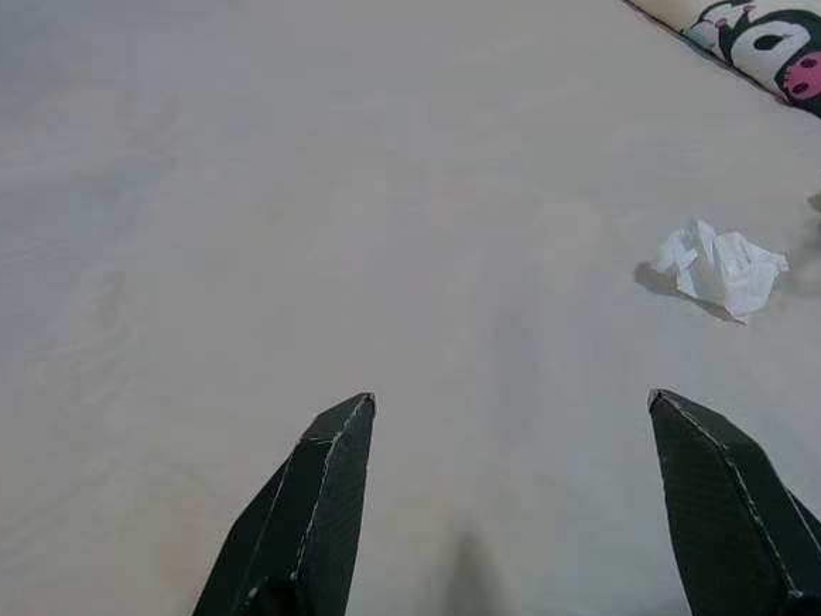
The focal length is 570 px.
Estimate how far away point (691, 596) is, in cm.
8.5
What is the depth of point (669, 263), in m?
0.286
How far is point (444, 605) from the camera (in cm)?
16.0
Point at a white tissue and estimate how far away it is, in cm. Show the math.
Position in the image: (728, 271)
Endpoints: (667, 240), (770, 293)
Apparent size = √((770 - 667)² + (293 - 240)²) = 116 px
Actual size ≈ 5.6 cm
Distance from the camera = focal length · actual size / apparent size = 570 · 5.6 / 116 = 27.5 cm
